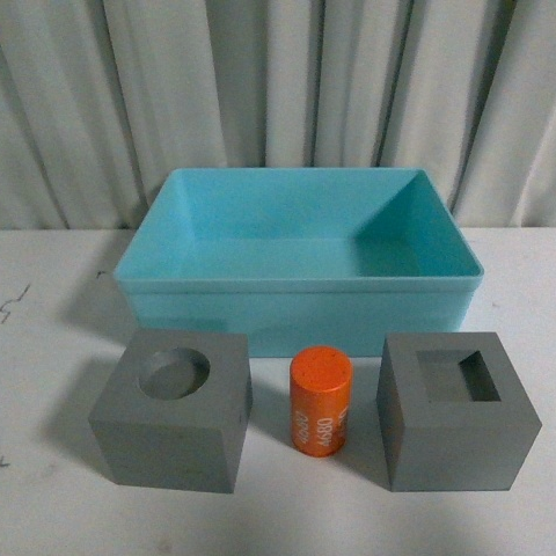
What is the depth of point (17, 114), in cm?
54.5
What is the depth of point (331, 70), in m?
0.514
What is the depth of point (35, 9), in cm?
45.3
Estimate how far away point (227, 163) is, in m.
0.586
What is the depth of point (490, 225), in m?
0.671
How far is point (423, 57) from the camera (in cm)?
51.1
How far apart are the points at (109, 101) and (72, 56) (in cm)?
5.7
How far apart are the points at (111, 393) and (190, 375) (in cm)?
5.7
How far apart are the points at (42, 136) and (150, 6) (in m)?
0.203
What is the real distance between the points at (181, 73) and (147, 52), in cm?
5.4
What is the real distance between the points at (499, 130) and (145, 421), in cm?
50.6
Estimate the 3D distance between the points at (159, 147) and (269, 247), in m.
0.182
